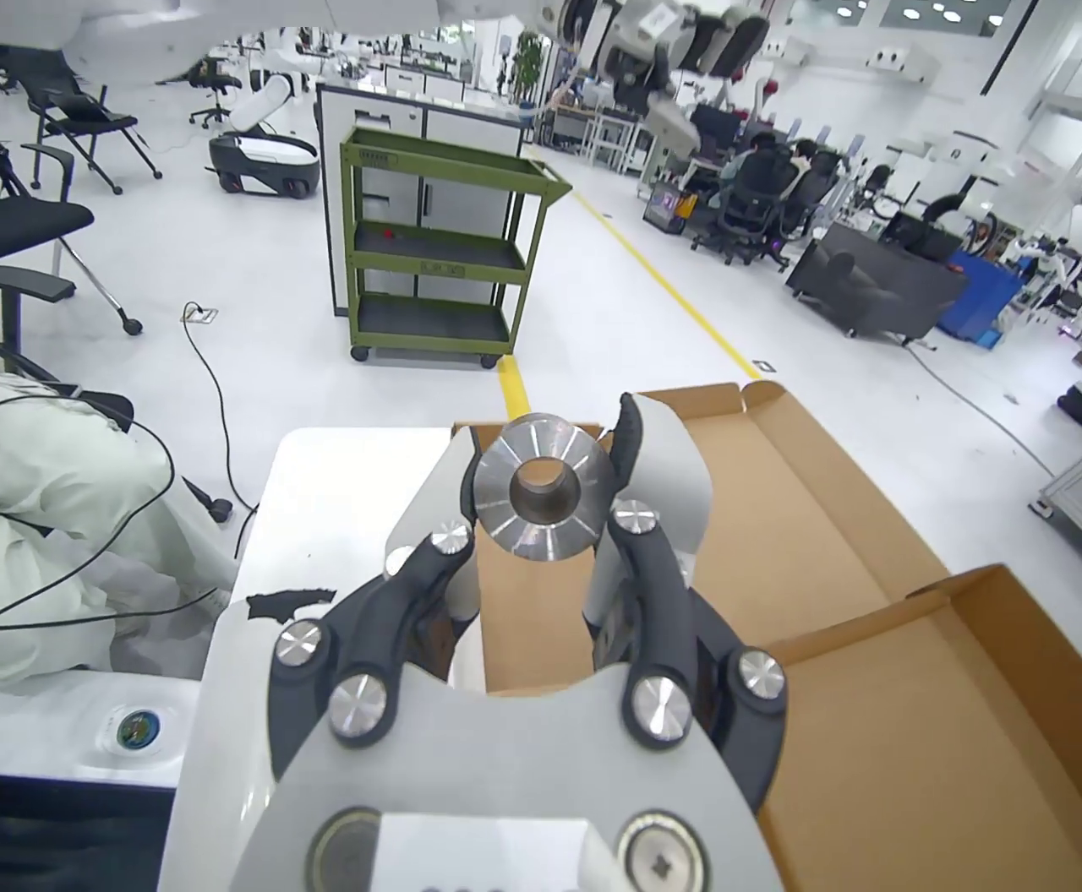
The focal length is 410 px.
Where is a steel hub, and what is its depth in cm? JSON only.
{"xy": [507, 510], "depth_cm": 10.9}
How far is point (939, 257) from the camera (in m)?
2.59
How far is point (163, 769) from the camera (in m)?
0.45
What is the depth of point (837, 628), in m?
0.30
